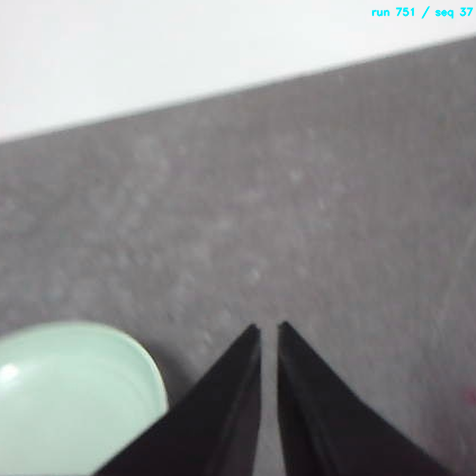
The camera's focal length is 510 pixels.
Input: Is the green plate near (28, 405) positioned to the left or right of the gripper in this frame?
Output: left
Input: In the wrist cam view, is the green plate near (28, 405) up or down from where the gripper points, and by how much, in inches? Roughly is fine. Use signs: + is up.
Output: -6
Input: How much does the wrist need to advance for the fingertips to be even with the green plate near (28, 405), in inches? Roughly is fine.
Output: 6
